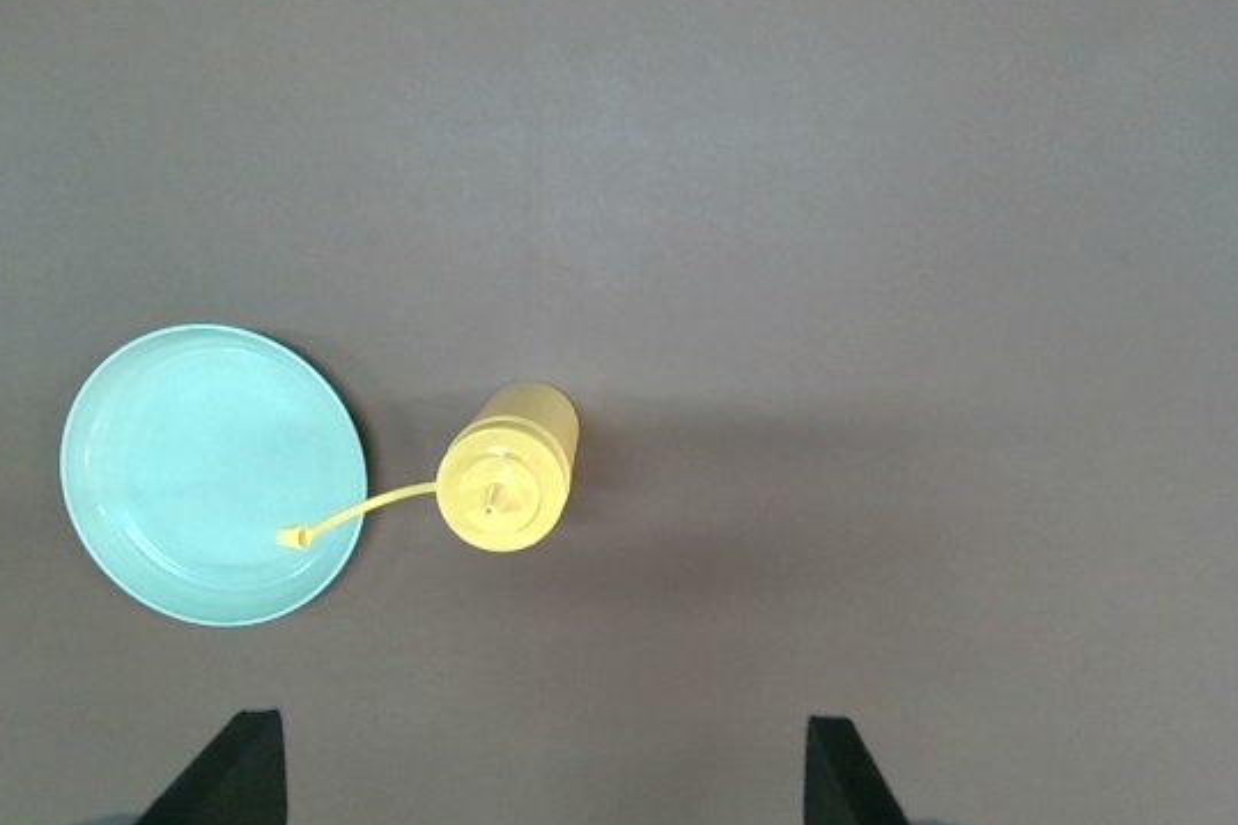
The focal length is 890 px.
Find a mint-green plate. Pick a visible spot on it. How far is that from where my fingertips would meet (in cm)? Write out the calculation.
Where the fingertips would meet: at (553, 739), depth ≈ 16.4 cm
Mint-green plate: at (205, 440), depth ≈ 58.1 cm
Forward = object depth − fingertip depth = 58.1 − 16.4 = 41.7 cm
Right of the fingertips ≈ -25.6 cm
Down from the fingertips ≈ -4.4 cm
Straight-line distance = √(forward² + right² + down²) = √(41.7² + (-25.6)² + (-4.4)²) = 49.1 cm
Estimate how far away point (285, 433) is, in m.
0.58
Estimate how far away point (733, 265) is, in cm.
56.2
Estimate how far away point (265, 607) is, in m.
0.58
